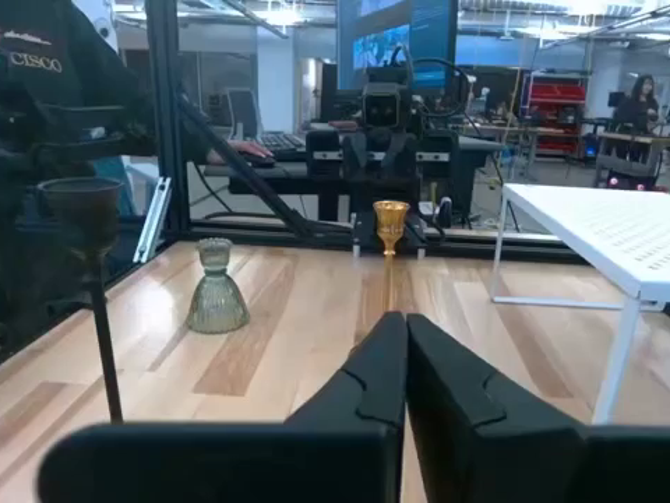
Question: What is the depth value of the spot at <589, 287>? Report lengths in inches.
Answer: 25.1

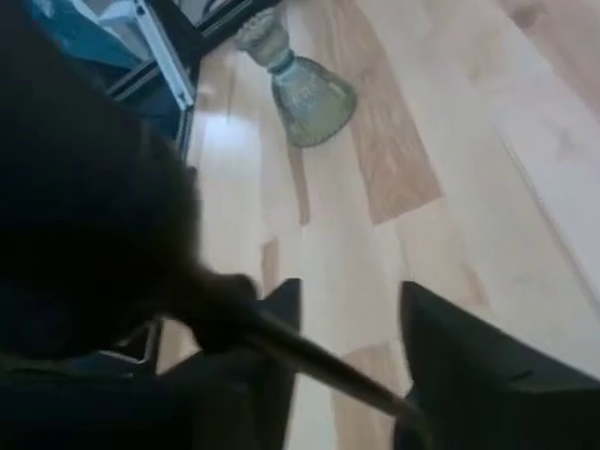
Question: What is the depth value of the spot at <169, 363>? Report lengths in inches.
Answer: 11.6

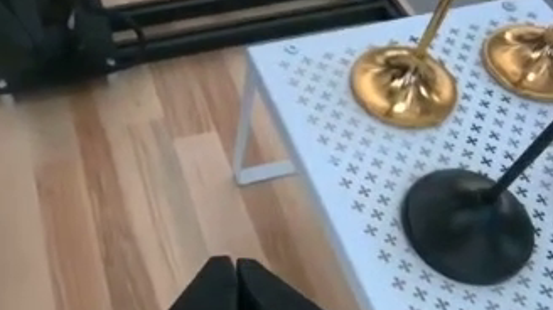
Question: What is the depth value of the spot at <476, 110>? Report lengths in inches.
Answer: 14.6

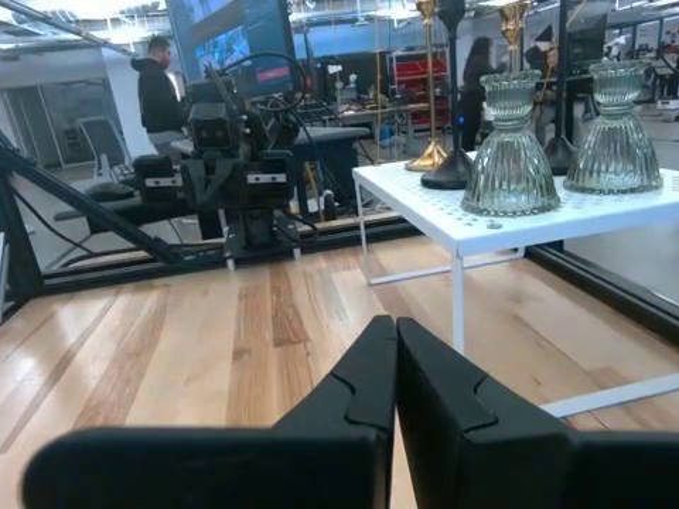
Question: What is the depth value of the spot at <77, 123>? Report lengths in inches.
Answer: 152.5

